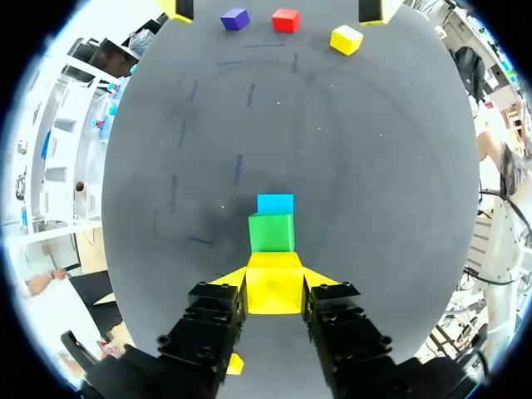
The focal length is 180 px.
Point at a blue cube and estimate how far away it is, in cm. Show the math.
Location: (278, 204)
Opposite edges: (258, 204), (293, 204)
Apparent span = 293 - 258 = 35 px
Actual span ≈ 3.0 cm
Depth = focal length * actual span / apparent span = 180 * 3.0 / 35 = 15.4 cm
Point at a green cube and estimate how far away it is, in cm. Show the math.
Location: (270, 230)
Opposite edges: (249, 233), (293, 232)
Apparent span = sqrt((293 - 249)^2 + (233 - 232)^2) = 44 px
Actual span ≈ 3.1 cm
Depth = focal length * actual span / apparent span = 180 * 3.1 / 44 = 12.7 cm
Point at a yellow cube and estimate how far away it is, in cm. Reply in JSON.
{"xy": [274, 273], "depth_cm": 8.8}
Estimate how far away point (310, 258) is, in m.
0.177
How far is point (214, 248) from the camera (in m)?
0.190
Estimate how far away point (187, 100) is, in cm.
18.4
